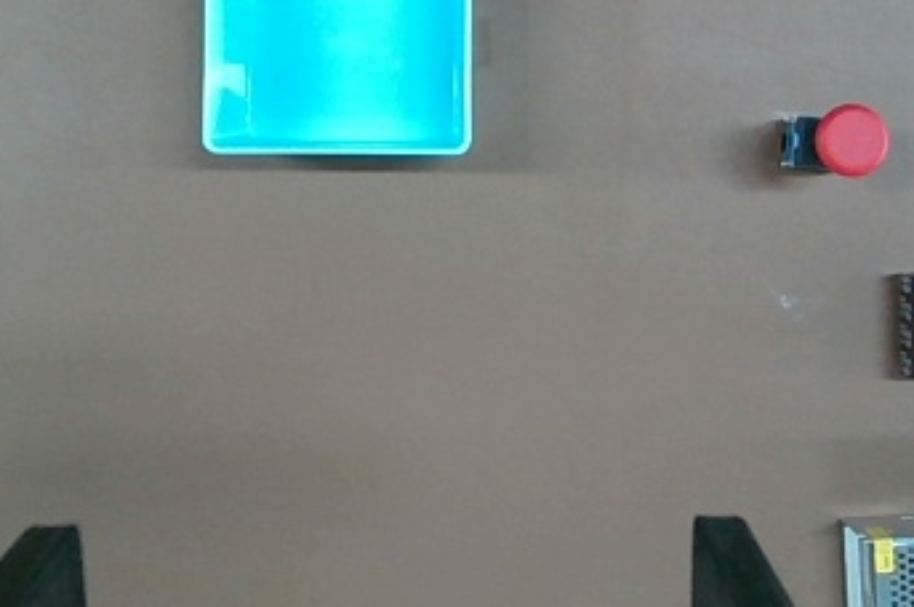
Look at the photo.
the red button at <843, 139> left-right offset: Right: 8.5 in
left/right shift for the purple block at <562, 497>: Not visible
